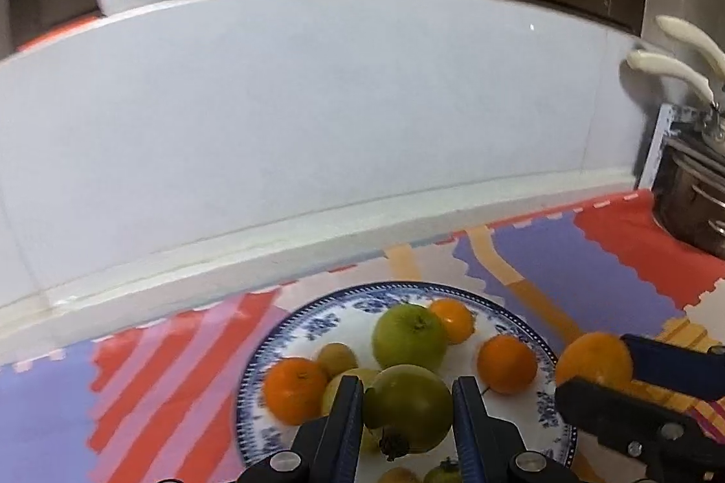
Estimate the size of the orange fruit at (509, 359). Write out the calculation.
True size ≈ 3.6 cm
Endpoints: (491, 389), (520, 342)
Size in the image = √((520 - 491)² + (389 - 342)²) = 55 px
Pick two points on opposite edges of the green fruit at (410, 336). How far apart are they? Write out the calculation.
True size ≈ 4.7 cm
Endpoints: (372, 335), (446, 337)
Size in the image = √((446 - 372)² + (337 - 335)²) = 74 px
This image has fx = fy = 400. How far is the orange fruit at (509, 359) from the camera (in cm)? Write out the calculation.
Depth = focal length × true size / size in the image = 400 × 3.6 / 55 = 26.2 cm
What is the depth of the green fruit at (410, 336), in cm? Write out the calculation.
Depth = focal length × true size / size in the image = 400 × 4.7 / 74 = 25.4 cm
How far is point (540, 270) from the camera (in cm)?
37.2
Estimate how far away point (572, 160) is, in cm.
43.5
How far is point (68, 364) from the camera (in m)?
0.237
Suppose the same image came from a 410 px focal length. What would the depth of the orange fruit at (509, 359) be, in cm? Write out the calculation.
Depth = focal length × true size / size in the image = 410 × 3.6 / 55 = 26.8 cm
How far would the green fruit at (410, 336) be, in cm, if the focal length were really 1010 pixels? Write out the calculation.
Depth = focal length × true size / size in the image = 1010 × 4.7 / 74 = 64.1 cm
